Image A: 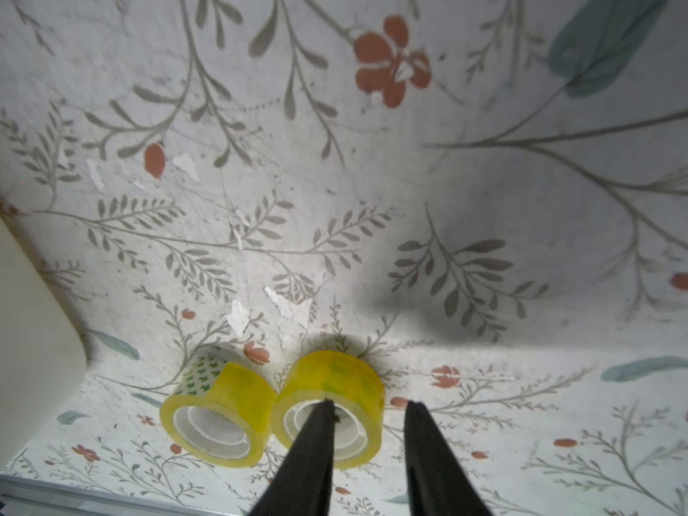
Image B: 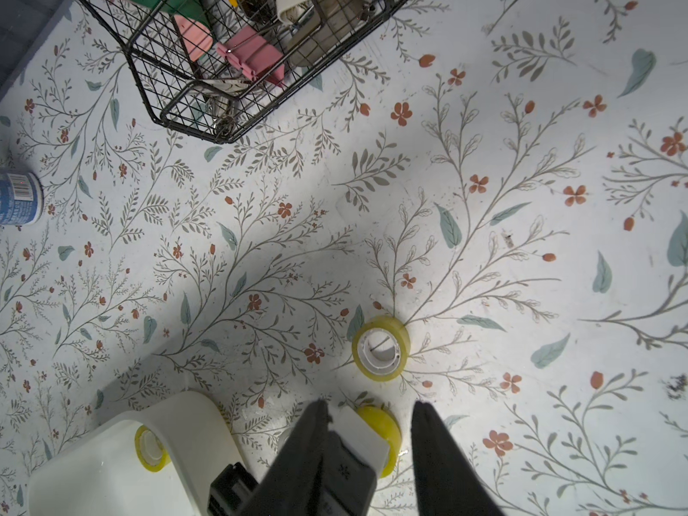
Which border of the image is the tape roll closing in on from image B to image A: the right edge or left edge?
left edge

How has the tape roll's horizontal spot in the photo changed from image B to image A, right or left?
left

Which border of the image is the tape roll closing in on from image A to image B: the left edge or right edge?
right edge

